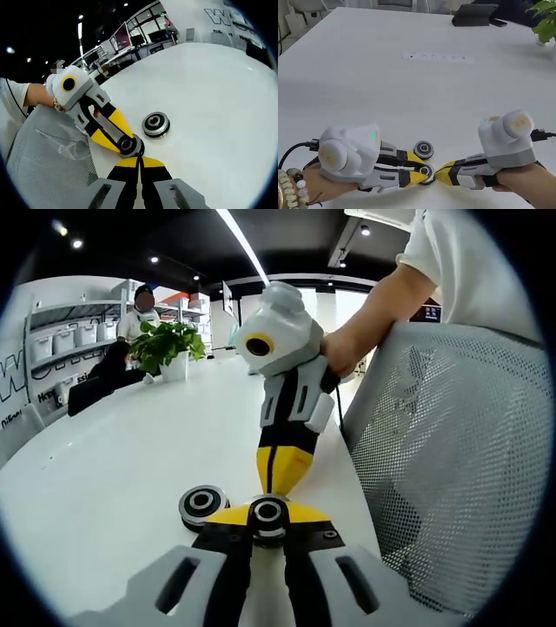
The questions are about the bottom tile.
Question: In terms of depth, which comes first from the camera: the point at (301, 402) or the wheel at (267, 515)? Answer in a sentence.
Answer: That's the wheel at (267, 515).

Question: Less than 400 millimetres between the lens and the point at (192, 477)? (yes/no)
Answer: Yes

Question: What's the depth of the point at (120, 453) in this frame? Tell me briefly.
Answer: Looks like 221 millimetres.

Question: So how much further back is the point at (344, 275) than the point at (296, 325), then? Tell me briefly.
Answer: Roughly 3344 millimetres.

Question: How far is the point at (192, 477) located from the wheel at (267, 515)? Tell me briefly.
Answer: Close to 109 millimetres.

